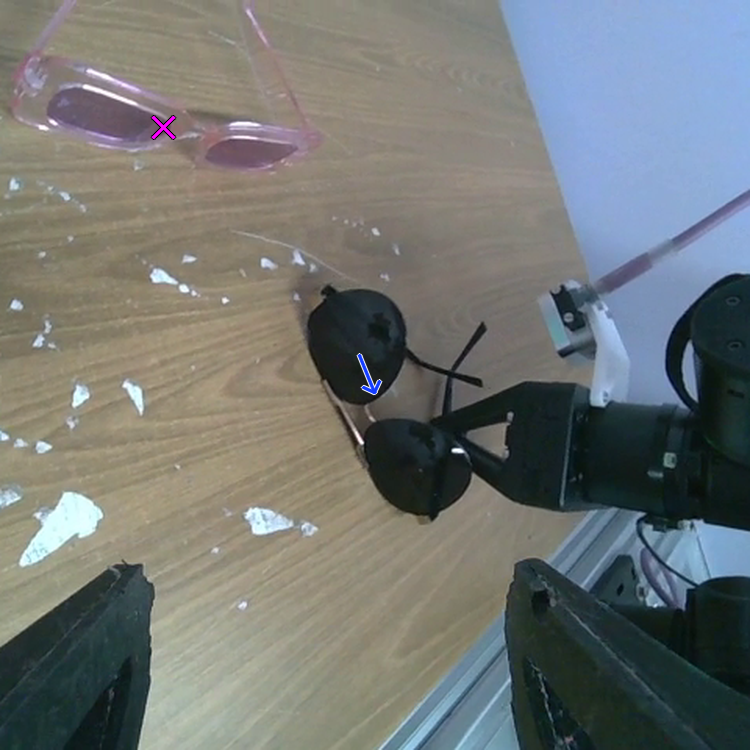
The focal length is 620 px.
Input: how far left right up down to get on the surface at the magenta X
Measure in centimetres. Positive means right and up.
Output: -7, 6
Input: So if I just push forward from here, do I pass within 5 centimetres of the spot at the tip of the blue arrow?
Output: Nope.
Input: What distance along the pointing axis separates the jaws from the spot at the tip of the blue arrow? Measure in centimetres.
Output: 24
